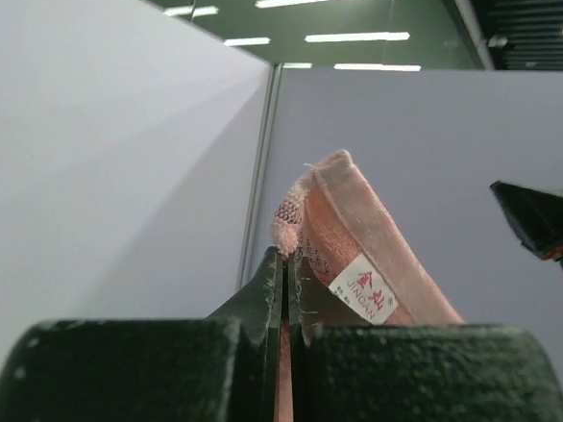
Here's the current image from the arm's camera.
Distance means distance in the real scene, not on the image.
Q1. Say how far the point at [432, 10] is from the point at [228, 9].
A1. 99.7 in

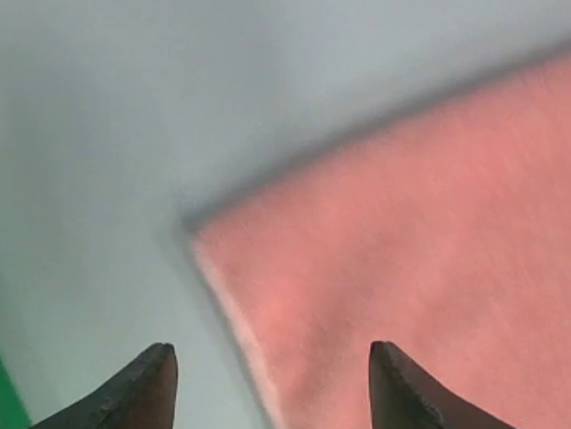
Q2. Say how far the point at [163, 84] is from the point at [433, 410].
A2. 6.2 in

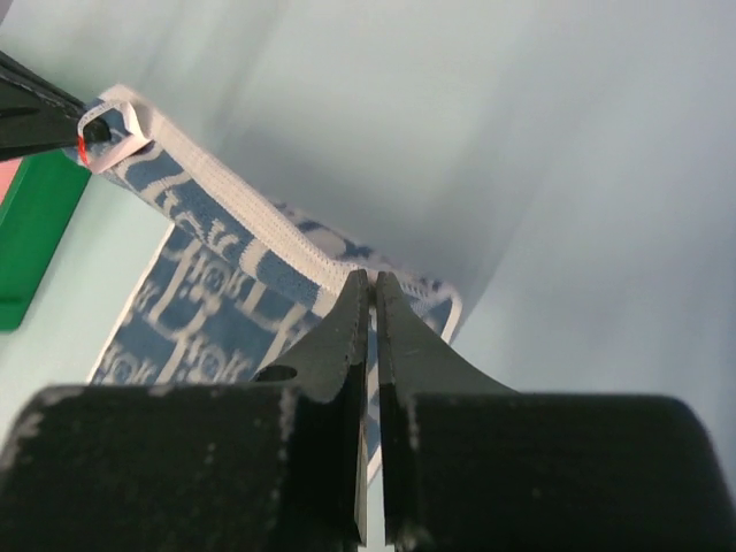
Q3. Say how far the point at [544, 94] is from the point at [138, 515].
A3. 13.2 in

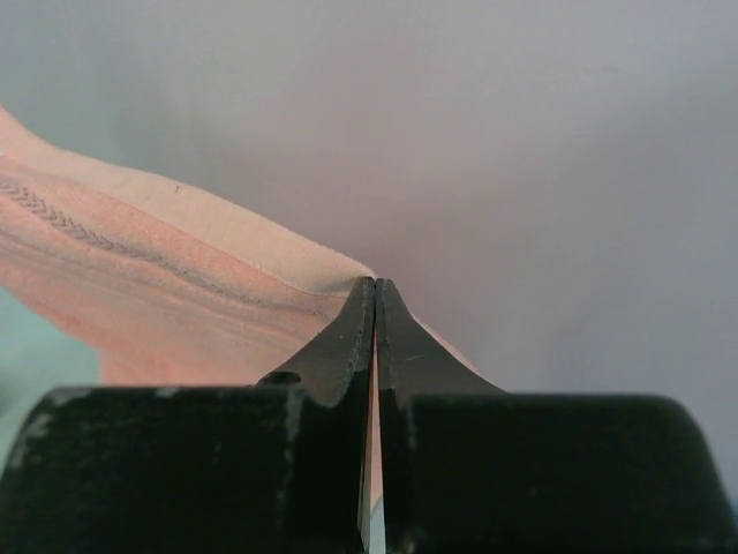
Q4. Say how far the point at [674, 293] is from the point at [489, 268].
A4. 4.2 in

